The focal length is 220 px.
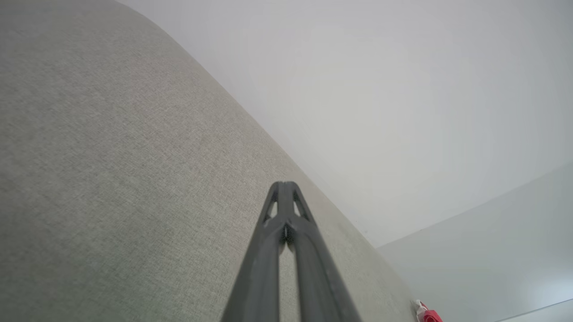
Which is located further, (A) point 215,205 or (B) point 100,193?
(A) point 215,205

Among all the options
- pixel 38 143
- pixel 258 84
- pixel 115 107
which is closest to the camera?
pixel 38 143

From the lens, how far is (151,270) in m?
0.15

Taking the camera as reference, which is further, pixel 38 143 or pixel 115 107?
pixel 115 107

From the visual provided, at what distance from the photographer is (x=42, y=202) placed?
12.7cm

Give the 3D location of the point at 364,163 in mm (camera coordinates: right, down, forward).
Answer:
(246, 30, 655)

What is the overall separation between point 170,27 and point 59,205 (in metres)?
0.50

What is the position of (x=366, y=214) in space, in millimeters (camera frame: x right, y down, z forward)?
(297, 220, 772)

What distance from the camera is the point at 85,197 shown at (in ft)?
0.47

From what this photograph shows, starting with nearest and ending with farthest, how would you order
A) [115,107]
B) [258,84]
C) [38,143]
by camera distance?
[38,143]
[115,107]
[258,84]

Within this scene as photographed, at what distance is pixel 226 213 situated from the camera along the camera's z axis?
0.733 feet

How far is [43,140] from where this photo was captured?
0.14m

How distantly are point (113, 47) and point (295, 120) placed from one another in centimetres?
43.0

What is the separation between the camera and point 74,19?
226 millimetres

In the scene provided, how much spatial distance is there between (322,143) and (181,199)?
49.1cm

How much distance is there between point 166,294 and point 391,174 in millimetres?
664

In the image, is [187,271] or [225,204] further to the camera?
[225,204]

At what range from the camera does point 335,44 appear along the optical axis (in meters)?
0.49

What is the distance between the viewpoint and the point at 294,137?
63.7 cm

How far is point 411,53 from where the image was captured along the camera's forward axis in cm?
48.0

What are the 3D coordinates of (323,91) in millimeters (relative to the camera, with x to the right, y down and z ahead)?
(103, -155, 556)

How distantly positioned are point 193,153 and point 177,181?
0.142ft

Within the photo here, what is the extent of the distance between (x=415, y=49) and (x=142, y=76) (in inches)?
20.81
